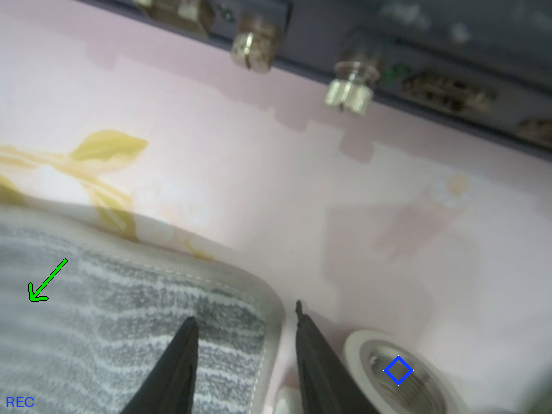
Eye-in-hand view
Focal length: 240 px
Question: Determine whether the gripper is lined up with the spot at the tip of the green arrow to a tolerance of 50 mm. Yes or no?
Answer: No

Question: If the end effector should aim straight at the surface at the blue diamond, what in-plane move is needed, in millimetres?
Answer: Right 55 mm, then down 5 mm

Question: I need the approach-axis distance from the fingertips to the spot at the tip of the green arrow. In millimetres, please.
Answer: 14 mm

